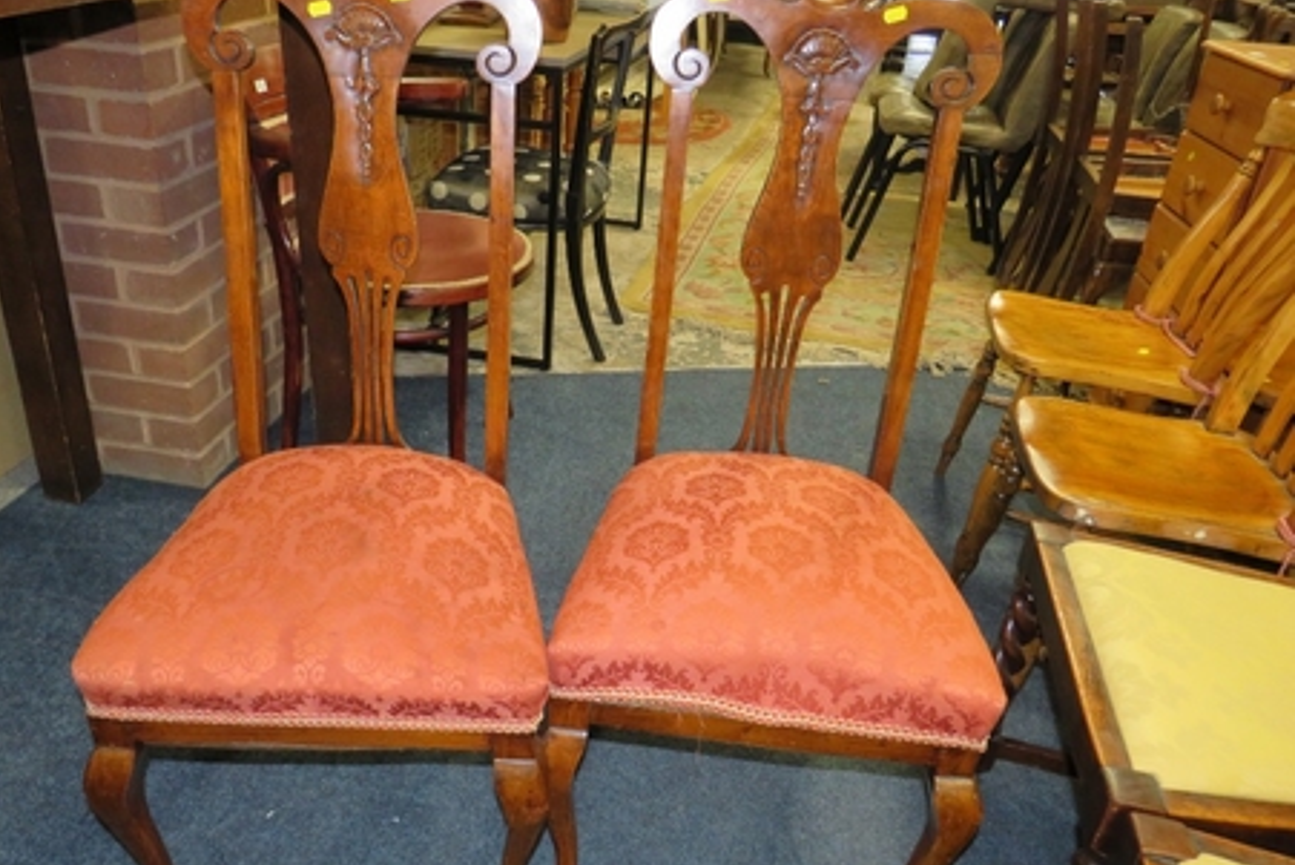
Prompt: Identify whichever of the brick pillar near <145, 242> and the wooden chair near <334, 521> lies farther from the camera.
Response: The brick pillar.

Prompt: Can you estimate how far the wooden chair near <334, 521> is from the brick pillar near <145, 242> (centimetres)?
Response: 83.3 centimetres.

